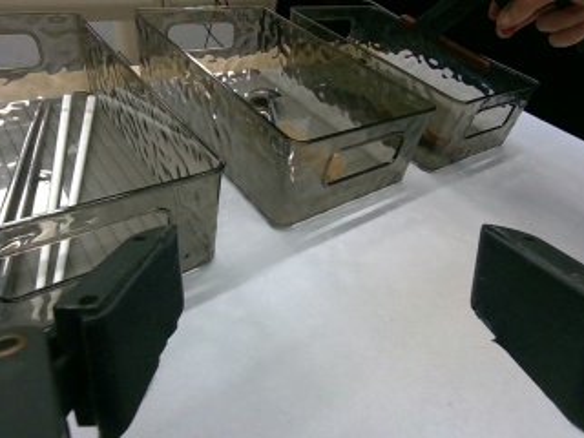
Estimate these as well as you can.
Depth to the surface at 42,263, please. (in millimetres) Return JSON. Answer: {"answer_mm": 234}
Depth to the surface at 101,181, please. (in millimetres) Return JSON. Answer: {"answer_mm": 302}
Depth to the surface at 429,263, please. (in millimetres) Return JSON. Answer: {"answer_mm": 295}
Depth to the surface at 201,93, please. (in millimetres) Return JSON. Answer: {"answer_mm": 320}
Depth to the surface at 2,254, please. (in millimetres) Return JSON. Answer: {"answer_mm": 164}
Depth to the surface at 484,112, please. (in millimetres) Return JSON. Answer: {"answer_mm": 392}
